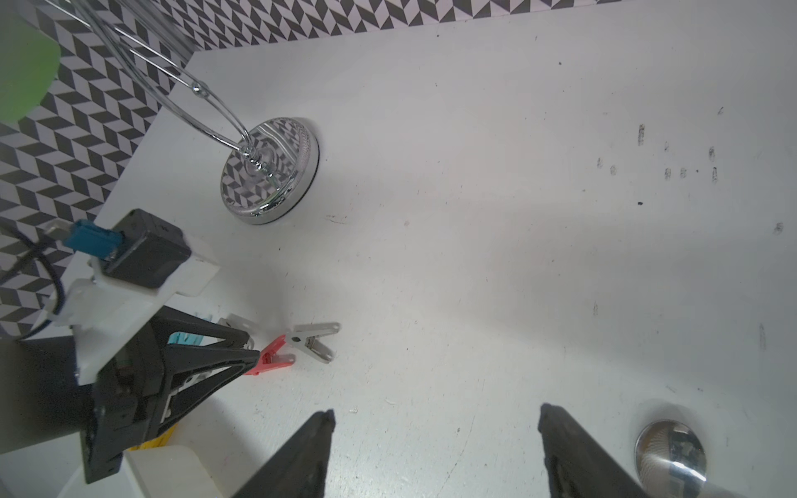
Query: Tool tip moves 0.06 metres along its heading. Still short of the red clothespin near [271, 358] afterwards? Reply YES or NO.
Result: YES
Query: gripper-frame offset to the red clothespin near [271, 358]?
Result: 0.149 metres to the left / 0.126 metres down / 0.148 metres forward
